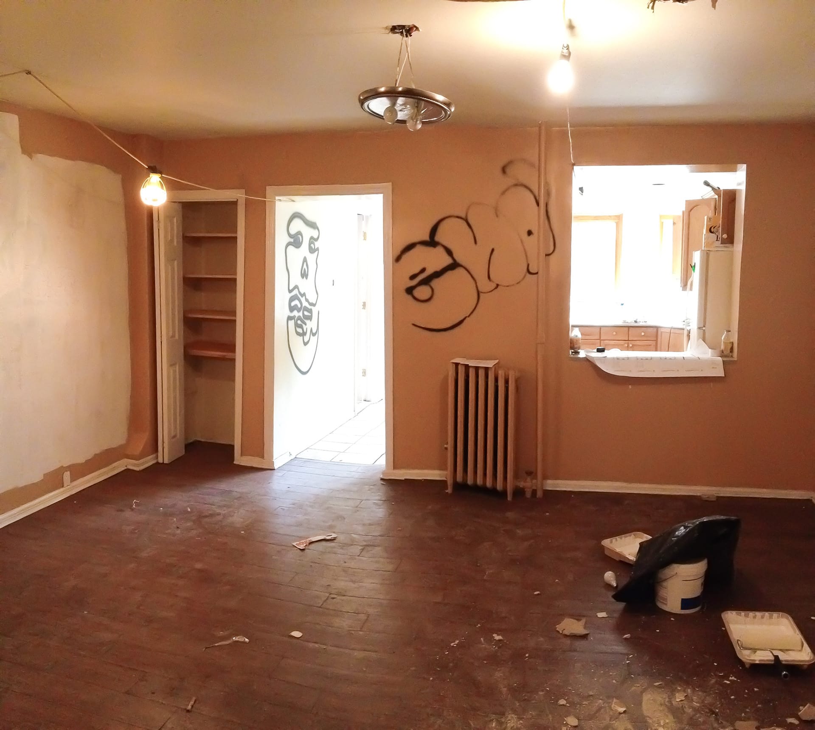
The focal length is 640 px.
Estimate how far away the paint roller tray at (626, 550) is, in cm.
323.2
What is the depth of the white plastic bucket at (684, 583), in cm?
266.2
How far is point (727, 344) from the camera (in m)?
4.113
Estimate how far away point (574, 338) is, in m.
4.262
